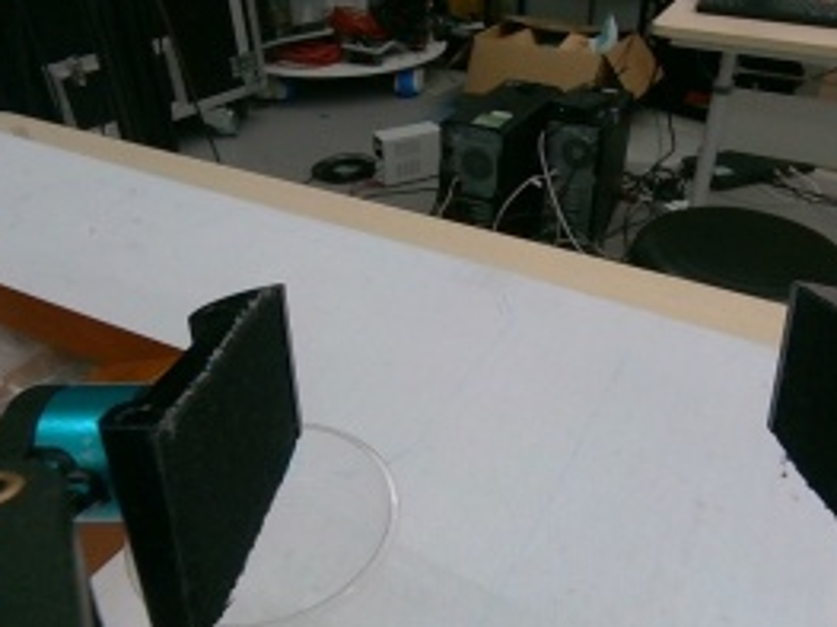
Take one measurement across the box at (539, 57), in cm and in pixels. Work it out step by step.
Real size ≈ 70.6 cm
Edges: (473, 56), (654, 60)
Apparent size = √((654 − 473)² + (60 − 56)²) = 181 px
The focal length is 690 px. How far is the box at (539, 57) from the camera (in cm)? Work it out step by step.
Depth = focal length × real size / apparent size = 690 × 70.6 / 181 = 269.1 cm
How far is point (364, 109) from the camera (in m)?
2.806
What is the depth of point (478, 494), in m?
0.311
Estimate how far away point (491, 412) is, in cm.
35.5
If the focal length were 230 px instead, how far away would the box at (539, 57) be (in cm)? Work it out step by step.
Depth = focal length × real size / apparent size = 230 × 70.6 / 181 = 89.7 cm
